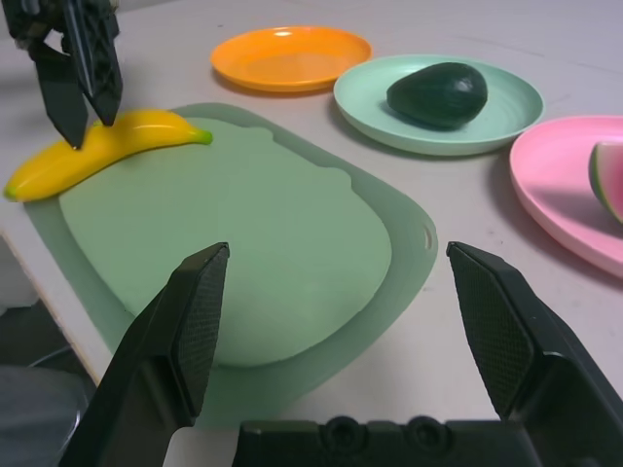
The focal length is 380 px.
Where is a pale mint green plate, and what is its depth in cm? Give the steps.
Position in the image: (516, 106)
Edges: (336, 100), (543, 111)
Span in pixels = sqrt((543 - 336)**2 + (111 - 100)**2) = 207 px
Physical span ~ 18.6 cm
Distance = focal length * physical span / span in pixels = 380 * 18.6 / 207 = 34.1 cm
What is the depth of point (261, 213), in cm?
27.9
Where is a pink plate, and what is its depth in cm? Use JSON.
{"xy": [550, 156], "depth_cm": 30.5}
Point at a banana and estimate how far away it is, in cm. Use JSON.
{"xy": [59, 167], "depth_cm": 29.6}
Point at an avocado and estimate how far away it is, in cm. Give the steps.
Position in the image: (442, 96)
Edges: (386, 95), (487, 95)
Span in pixels = 487 - 386 = 101 px
Physical span ~ 8.8 cm
Distance = focal length * physical span / span in pixels = 380 * 8.8 / 101 = 33.1 cm
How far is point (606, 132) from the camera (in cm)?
31.6
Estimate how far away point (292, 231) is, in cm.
26.4
